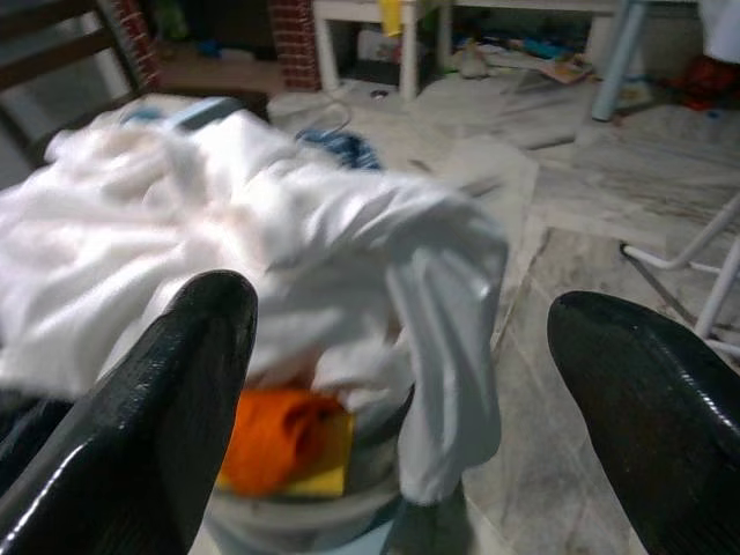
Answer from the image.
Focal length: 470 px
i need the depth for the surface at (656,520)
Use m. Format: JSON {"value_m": 0.068}
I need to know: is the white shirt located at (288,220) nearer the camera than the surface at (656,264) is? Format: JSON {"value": true}
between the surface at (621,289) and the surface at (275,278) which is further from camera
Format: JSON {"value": "surface at (621,289)"}
